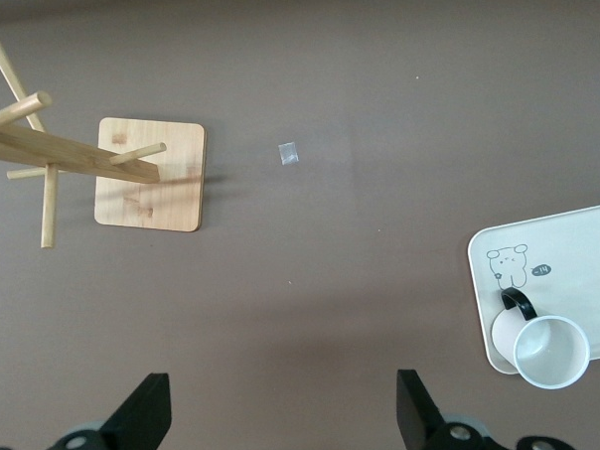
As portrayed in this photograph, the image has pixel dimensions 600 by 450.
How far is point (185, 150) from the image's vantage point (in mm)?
577

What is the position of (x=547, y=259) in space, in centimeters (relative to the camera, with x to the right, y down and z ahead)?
(36.3, 5.1, 54.8)

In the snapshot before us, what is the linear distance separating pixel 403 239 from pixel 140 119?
17.09 inches

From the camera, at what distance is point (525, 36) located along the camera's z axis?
0.546m

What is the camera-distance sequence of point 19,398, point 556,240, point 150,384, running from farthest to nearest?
point 19,398 > point 556,240 > point 150,384

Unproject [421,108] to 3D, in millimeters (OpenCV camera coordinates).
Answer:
(177, -169, 558)

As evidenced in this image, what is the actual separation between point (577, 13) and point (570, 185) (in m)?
0.243

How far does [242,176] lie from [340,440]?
1.405 feet

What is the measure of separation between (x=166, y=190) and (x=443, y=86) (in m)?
0.435

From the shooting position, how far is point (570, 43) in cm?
54.2

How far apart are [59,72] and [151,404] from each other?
634 mm

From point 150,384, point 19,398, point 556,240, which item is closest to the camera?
point 150,384

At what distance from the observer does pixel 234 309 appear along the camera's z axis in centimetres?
58.5

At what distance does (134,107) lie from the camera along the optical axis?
59.0cm

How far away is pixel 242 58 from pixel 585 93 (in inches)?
19.62

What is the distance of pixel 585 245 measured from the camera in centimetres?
54.4

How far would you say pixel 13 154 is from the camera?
0.318 m

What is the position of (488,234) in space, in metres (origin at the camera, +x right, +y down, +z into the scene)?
(0.276, 0.015, 0.553)

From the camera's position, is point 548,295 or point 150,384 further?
point 548,295

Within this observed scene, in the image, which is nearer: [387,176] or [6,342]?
[387,176]

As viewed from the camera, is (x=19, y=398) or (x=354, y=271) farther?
(x=19, y=398)

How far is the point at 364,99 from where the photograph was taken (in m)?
0.564

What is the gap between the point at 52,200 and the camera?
35.9 cm
